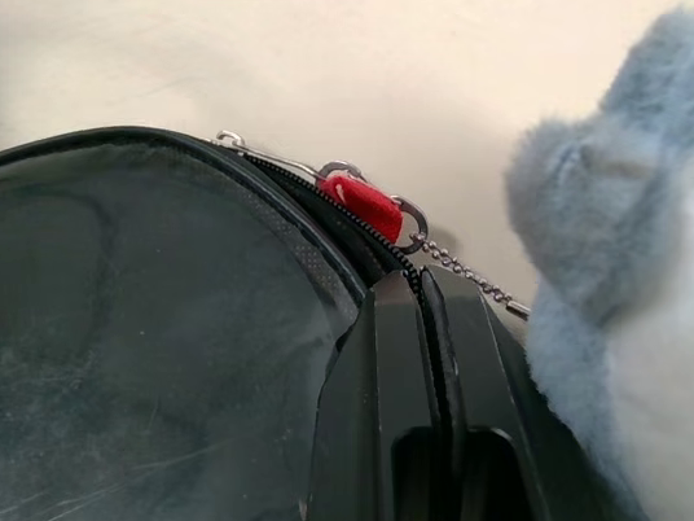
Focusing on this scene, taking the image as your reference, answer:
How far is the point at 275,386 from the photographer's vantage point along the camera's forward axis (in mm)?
97

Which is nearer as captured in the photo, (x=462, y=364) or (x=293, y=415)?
(x=462, y=364)

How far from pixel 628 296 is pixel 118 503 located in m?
0.092

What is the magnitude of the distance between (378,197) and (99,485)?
7.7cm

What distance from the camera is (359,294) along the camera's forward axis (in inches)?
3.76

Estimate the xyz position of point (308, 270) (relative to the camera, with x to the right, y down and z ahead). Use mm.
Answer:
(-8, 2, 105)

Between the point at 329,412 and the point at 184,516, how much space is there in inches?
1.73

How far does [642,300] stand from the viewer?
2.33 inches

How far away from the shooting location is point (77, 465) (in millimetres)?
99

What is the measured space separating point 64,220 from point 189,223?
34 millimetres

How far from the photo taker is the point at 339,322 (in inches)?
3.91

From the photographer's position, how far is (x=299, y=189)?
4.36 inches

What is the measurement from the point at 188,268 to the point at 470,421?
0.073m

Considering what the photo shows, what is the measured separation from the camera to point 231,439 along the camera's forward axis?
0.311ft

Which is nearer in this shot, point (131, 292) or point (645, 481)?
point (645, 481)

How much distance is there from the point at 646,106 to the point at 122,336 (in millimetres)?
102

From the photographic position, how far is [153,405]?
0.101 metres

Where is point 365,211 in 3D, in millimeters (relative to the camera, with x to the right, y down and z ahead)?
(4, -10, 107)

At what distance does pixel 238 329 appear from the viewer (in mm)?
103

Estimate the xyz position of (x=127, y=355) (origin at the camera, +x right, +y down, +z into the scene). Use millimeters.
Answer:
(-45, 19, 106)

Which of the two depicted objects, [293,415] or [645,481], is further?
[293,415]
